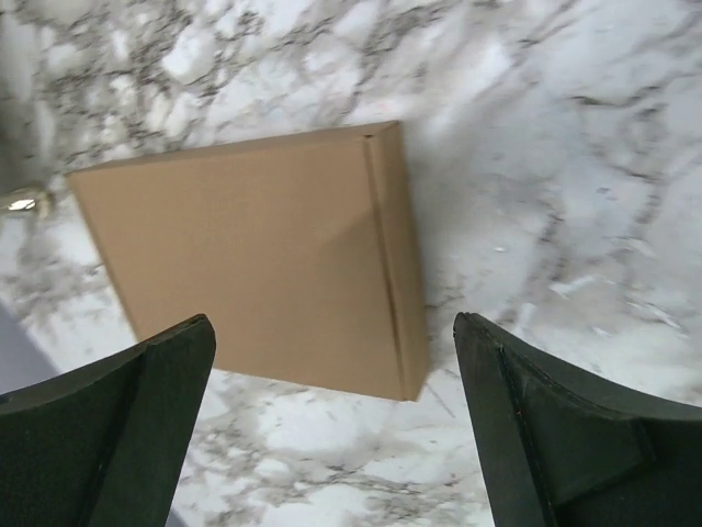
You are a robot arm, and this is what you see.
[INFO] pixel (76, 509) depth value: 2.9 inches.
[INFO] Euclidean pixel (627, 68)–pixel (200, 435): 15.7 inches.
[INFO] measured depth of pixel (612, 368): 7.7 inches.
